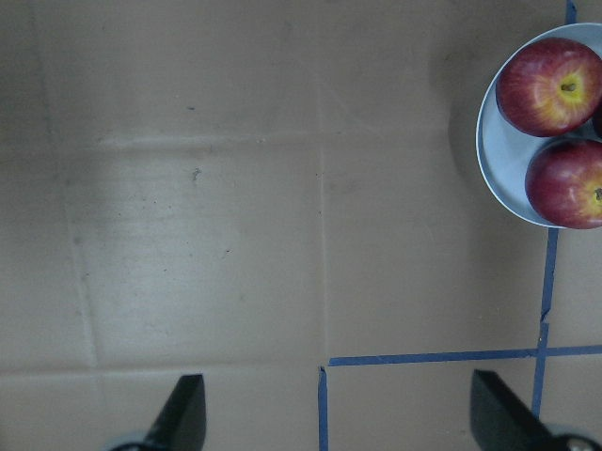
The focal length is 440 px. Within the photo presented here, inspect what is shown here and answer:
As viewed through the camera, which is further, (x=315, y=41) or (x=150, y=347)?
(x=150, y=347)

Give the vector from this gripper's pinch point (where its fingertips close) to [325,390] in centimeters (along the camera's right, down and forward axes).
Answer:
(1.3, 11.8, 31.0)

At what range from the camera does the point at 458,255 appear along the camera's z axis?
436 mm

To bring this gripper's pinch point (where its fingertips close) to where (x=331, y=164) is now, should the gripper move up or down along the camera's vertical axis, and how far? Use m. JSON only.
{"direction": "up", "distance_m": 0.117}

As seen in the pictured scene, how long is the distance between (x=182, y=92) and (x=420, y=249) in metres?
0.271

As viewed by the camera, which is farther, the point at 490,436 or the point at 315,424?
the point at 315,424

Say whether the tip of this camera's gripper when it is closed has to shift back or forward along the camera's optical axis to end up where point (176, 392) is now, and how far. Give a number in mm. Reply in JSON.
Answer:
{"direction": "back", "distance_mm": 30}

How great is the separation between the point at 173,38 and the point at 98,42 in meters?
0.067

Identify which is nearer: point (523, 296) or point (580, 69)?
point (580, 69)

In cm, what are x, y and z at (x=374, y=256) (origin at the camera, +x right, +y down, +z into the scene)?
(7.2, 3.0, 43.5)

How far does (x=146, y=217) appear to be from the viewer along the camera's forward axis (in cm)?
42.4

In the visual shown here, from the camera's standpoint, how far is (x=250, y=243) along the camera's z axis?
16.97 inches

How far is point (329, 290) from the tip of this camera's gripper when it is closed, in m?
0.283

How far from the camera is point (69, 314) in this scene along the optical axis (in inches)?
17.50

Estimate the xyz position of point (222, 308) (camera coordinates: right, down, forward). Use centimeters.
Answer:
(-8.1, 8.4, 44.6)

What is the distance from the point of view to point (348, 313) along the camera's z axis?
17.69 inches

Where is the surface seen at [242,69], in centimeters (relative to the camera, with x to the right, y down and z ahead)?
(-5.4, -14.3, 39.3)

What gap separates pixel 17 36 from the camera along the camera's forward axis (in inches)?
15.16

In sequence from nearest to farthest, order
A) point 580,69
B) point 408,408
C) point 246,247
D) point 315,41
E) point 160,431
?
point 160,431, point 580,69, point 315,41, point 246,247, point 408,408

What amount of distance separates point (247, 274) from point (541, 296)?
0.988ft

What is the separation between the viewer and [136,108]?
40.0 cm

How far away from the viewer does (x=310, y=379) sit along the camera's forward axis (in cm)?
46.7

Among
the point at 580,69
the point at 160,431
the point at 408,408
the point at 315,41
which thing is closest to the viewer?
the point at 160,431

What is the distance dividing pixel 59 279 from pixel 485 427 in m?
0.426

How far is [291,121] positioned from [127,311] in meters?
0.252

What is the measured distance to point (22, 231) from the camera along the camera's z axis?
0.425m

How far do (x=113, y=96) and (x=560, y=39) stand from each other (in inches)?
14.99
